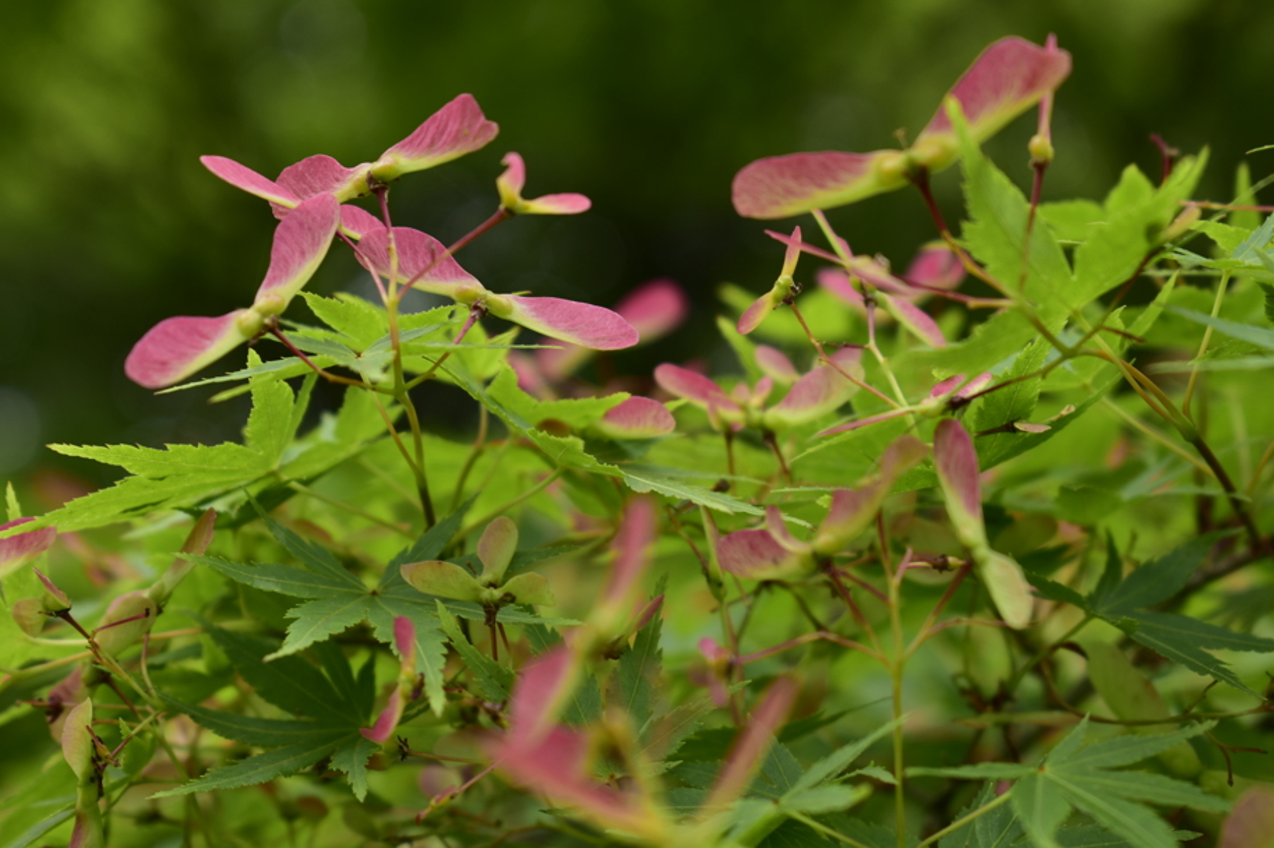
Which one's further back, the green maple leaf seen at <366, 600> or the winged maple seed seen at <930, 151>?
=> Between the green maple leaf seen at <366, 600> and the winged maple seed seen at <930, 151>, the one lying at greater depth is the green maple leaf.
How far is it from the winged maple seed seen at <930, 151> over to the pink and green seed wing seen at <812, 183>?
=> The actual distance between the winged maple seed seen at <930, 151> and the pink and green seed wing seen at <812, 183> is close to 1.1 centimeters.
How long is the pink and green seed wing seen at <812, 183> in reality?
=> The estimate for the length of the pink and green seed wing seen at <812, 183> is 1.6 centimeters.
